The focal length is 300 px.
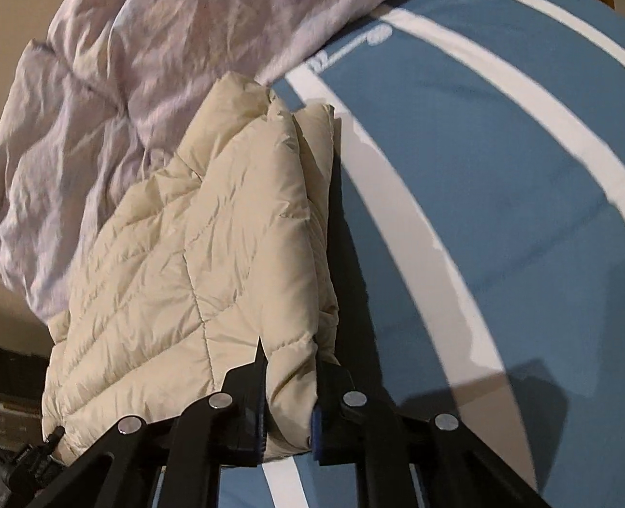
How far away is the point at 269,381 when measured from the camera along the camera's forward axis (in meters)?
0.086

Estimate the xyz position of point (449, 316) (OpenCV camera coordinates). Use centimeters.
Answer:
(7.2, 3.2, 14.2)

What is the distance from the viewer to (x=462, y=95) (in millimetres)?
170

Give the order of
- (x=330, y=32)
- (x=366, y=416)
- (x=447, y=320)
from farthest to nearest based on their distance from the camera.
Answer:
(x=330, y=32) → (x=447, y=320) → (x=366, y=416)

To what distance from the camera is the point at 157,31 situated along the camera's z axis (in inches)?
8.94

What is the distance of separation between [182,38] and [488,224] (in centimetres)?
33.6

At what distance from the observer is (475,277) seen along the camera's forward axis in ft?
0.458

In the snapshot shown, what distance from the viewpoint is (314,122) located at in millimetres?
199

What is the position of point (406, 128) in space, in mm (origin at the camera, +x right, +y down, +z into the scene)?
(67, -88, 190)

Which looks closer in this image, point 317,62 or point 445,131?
point 445,131

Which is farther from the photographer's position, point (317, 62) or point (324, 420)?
point (317, 62)

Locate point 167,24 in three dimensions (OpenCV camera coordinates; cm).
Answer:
(-14.8, -25.3, 22.2)

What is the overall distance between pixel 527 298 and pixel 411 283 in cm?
6.6

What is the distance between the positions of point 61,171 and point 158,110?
7.69 inches

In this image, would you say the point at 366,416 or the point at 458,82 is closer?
the point at 366,416

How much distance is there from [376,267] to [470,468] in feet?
0.430

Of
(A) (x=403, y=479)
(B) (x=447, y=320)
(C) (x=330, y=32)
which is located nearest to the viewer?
(A) (x=403, y=479)

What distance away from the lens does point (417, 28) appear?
211 millimetres

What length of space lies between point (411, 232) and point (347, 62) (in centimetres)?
19.2

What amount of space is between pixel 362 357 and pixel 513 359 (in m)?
0.086

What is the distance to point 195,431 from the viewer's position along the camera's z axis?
59 millimetres

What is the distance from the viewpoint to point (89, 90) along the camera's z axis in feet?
0.978

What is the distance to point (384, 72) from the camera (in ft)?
0.712
